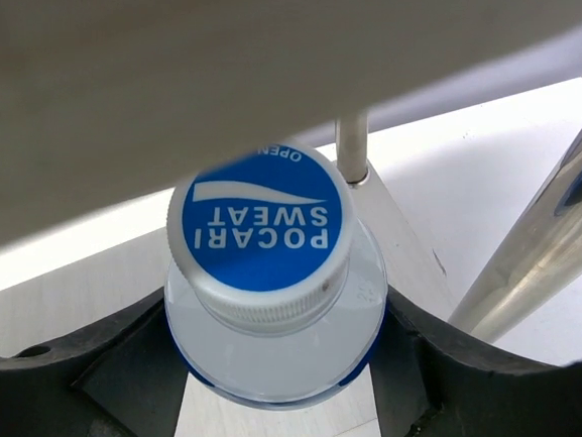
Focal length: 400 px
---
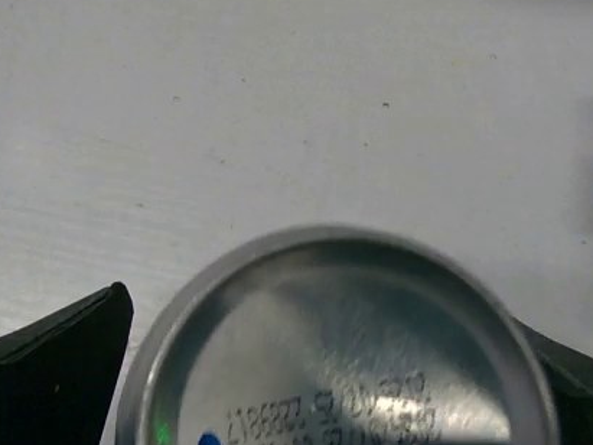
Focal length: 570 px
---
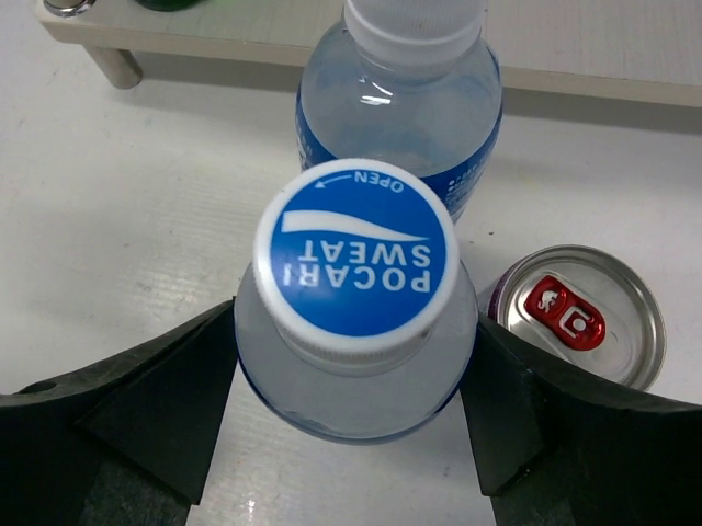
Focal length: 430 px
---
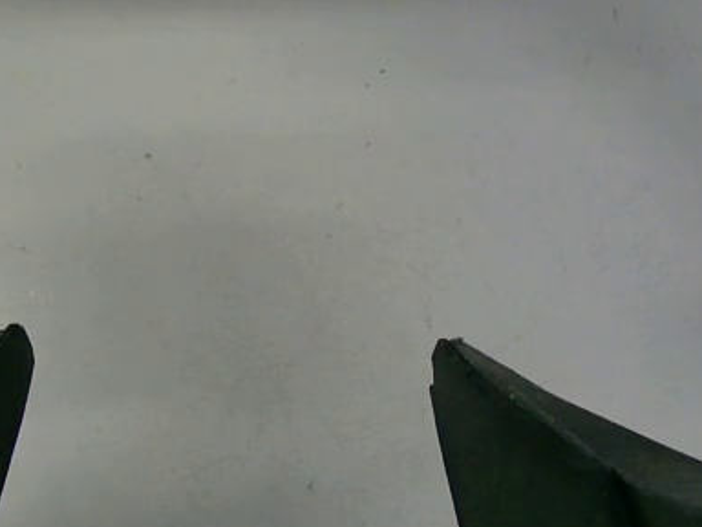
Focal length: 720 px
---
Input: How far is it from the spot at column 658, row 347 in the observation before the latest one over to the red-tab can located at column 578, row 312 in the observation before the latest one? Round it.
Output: 0.03m.
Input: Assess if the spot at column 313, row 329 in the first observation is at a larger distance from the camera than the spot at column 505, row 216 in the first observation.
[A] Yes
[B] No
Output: B
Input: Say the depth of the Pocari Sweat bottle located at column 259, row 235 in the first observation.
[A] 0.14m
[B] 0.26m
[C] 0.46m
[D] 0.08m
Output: D
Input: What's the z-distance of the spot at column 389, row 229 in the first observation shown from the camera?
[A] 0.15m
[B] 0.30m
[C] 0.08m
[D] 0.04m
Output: B
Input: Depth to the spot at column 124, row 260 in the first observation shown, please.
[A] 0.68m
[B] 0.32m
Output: B
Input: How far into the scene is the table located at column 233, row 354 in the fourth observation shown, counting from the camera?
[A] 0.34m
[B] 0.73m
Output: A
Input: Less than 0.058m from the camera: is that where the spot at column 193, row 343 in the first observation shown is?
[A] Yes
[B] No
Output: B
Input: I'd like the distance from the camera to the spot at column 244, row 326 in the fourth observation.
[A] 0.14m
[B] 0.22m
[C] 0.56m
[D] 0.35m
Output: D
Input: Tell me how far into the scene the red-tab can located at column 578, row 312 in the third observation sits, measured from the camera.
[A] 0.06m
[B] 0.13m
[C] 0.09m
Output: B
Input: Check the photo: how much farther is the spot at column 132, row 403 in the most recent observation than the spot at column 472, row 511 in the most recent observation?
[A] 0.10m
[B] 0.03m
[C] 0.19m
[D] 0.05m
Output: C
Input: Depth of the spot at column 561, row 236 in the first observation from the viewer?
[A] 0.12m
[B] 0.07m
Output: A
